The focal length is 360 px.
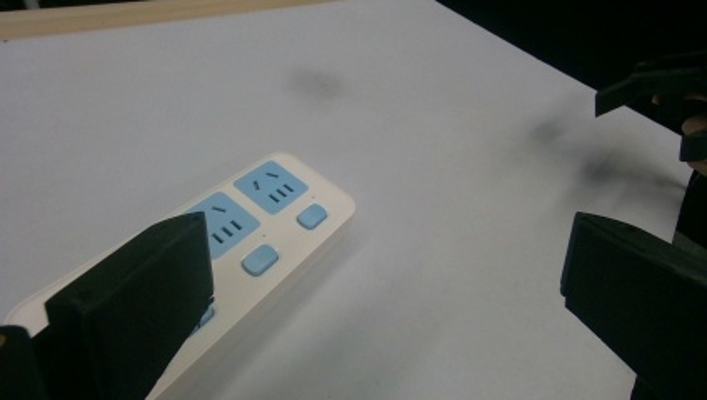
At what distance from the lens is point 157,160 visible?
0.250 meters

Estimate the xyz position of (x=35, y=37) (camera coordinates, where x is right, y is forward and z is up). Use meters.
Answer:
(-0.268, 0.305, 0.138)

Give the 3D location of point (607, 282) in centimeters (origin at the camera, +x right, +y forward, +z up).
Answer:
(5.2, 7.3, -1.7)

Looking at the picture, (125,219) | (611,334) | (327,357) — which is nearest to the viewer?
(611,334)

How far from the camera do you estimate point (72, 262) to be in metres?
0.190

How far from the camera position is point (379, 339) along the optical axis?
0.665 ft

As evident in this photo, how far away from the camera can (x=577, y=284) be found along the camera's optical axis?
8.0 cm

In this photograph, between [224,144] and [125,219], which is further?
[224,144]

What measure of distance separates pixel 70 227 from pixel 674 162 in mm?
613

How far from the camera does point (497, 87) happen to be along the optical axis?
18.22 inches

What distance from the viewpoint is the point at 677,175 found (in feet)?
1.386

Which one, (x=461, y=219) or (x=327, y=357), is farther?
(x=461, y=219)

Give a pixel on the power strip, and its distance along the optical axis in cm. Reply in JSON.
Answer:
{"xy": [259, 225], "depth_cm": 19.9}

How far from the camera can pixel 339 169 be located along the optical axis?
0.946 feet

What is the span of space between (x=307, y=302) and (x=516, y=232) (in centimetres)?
18.0

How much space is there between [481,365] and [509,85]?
38.7cm

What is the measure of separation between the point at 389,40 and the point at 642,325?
471mm

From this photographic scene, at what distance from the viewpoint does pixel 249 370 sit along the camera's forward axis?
0.176 metres
